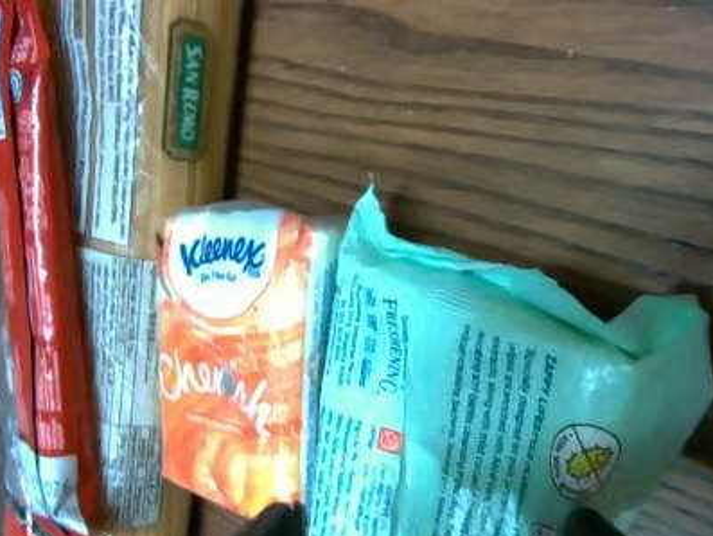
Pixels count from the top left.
Query: Suppose this picture is shown in a mirrored, selfie-style preview. Does the tissue pack located at (230, 362) appear on the right or left side of the teal pack located at (478, 432)?
Result: right
Query: After releasing the tissue pack located at (230, 362), which way in the camera image should the wrist move to get to the teal pack located at (478, 432), left or right?
Result: right
